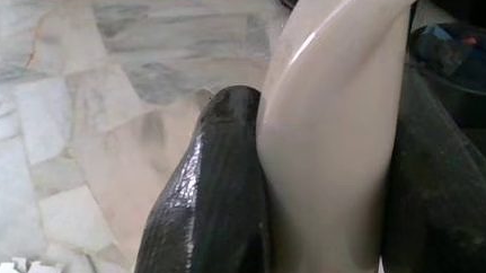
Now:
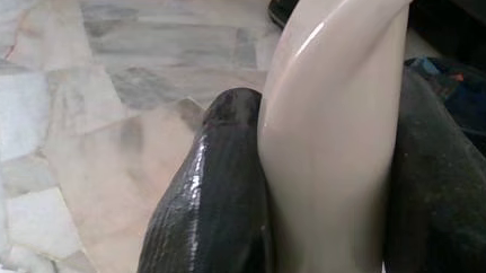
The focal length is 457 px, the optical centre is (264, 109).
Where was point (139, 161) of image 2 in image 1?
[162, 154]
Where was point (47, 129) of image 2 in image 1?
[72, 130]
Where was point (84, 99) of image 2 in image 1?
[103, 99]
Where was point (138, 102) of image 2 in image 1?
[155, 96]
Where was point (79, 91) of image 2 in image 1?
[98, 92]
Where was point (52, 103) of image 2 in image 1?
[74, 105]
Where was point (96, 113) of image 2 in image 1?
[116, 111]
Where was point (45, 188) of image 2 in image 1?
[75, 187]
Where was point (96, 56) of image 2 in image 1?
[112, 56]
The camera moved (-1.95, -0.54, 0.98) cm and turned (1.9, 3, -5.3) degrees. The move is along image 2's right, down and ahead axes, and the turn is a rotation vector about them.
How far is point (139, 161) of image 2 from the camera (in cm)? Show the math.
Match in image 1: (162, 154)
Lens distortion: small
Corrected for the turn = (162, 154) rotated by (-1.9, -3, 5.3) degrees = (132, 159)
Disparity in x = 132 - 139 = -7 px, too small to triangulate
Estimated depth ~ 101.7 cm
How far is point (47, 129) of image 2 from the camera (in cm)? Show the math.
Match in image 1: (72, 130)
Lens distortion: small
Corrected for the turn = (72, 130) rotated by (-1.9, -3, 5.3) degrees = (41, 126)
Disparity in x = 41 - 47 = -6 px, too small to triangulate
Estimated depth ~ 106.0 cm
